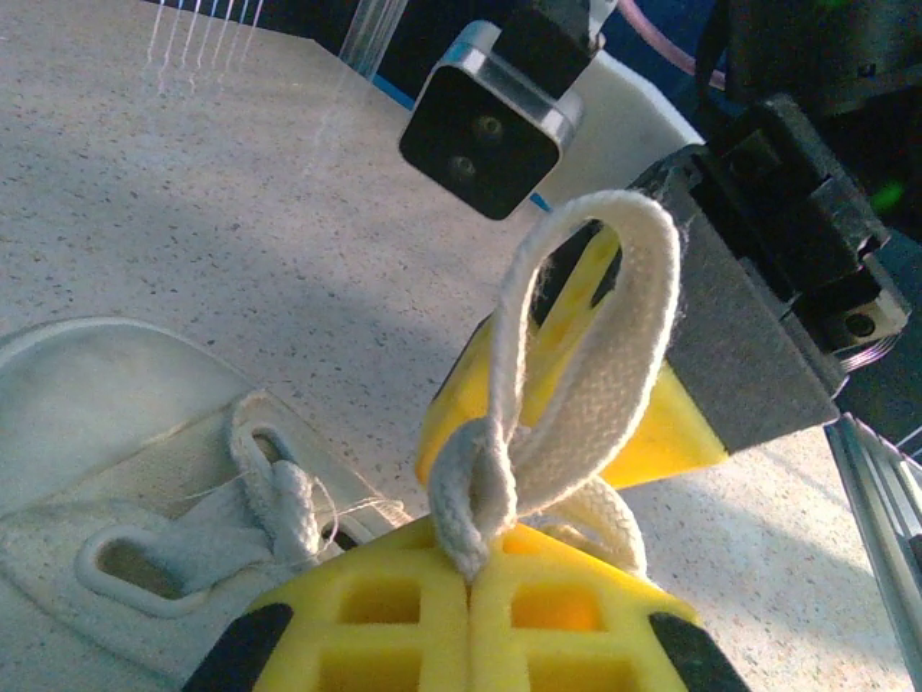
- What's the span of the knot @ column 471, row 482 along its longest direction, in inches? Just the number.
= 0.7
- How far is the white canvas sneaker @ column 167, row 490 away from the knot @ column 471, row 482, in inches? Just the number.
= 2.7
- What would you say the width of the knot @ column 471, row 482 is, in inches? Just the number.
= 0.5
